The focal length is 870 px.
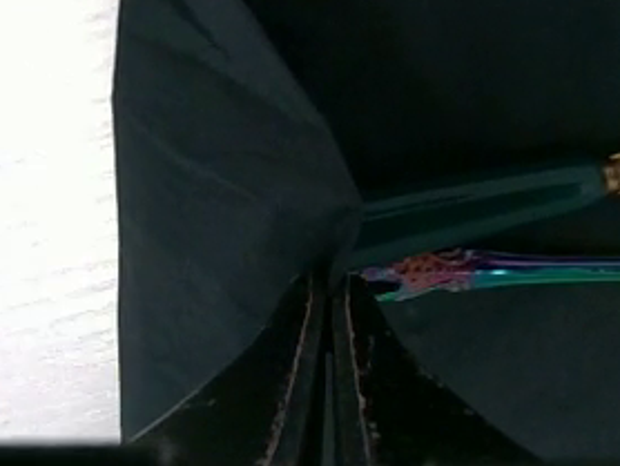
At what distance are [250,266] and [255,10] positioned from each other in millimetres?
50

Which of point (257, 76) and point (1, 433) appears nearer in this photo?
point (257, 76)

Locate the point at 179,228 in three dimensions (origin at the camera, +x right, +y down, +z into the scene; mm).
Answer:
(-26, -1, 178)

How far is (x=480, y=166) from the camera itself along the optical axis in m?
0.177

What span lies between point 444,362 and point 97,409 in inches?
3.15

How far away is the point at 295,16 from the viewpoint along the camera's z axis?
16.9cm

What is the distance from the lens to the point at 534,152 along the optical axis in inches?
6.92

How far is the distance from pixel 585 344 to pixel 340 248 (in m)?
0.064

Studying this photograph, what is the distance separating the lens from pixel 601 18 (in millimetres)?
166

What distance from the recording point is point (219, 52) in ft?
0.545

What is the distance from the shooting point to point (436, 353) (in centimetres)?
19.0

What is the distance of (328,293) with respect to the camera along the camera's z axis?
135 mm

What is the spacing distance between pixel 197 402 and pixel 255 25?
0.092 meters

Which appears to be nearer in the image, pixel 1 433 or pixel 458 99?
pixel 458 99

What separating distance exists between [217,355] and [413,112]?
6.5 cm

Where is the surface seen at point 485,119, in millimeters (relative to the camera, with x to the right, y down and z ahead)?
(35, -23, 174)

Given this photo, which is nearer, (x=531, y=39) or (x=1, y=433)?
(x=531, y=39)

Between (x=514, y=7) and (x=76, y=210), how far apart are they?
100mm

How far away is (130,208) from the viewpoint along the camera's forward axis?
0.183m

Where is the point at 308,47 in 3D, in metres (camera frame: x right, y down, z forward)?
(0.000, -0.037, 0.171)

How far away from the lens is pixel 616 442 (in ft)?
0.640
